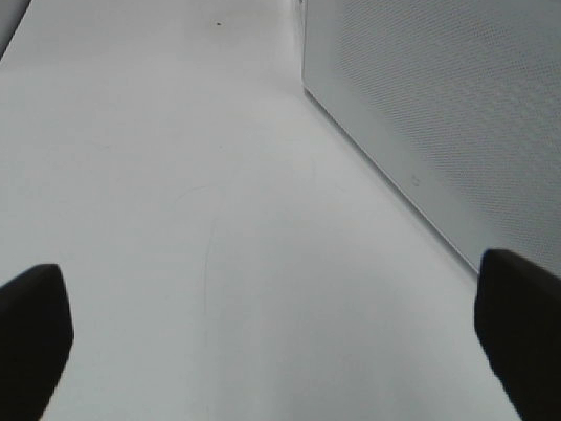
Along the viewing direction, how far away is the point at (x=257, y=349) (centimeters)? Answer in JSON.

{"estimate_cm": 37.1}

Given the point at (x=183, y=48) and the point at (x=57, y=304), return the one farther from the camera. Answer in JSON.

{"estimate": "point at (x=183, y=48)"}

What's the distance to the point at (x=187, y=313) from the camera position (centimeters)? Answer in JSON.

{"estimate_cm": 38.7}

